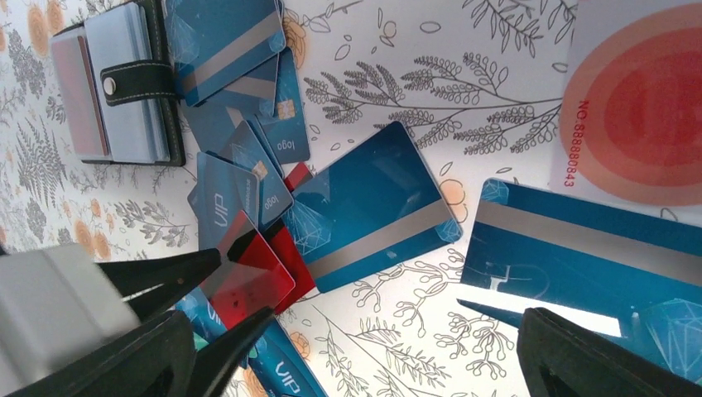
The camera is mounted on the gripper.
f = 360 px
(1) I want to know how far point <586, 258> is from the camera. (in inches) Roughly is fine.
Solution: 5 in.
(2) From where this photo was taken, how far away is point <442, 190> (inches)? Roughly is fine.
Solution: 5 in.
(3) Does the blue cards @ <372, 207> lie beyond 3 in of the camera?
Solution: Yep.
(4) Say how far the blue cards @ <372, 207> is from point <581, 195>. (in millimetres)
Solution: 79 mm.
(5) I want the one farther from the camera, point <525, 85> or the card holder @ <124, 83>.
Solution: The card holder @ <124, 83>.
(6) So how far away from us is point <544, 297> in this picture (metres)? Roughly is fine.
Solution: 0.13 m.
